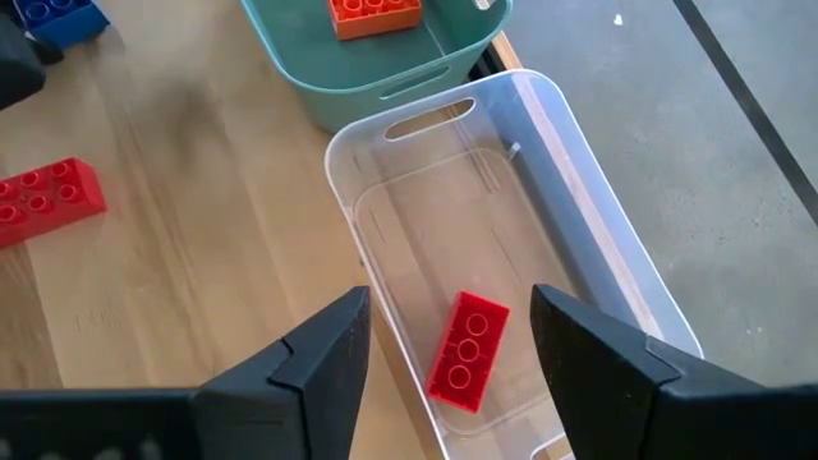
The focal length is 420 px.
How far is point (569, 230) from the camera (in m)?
0.299
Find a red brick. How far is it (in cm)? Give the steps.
Pixel: (467, 350)
Edge pixels: (450, 404), (485, 298)
Size in the image = √((485 − 450)² + (404 − 298)²) = 112 px
True size ≈ 6.5 cm
Depth = focal length × true size / size in the image = 420 × 6.5 / 112 = 24.4 cm
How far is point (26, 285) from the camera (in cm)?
24.9
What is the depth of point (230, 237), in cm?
27.1
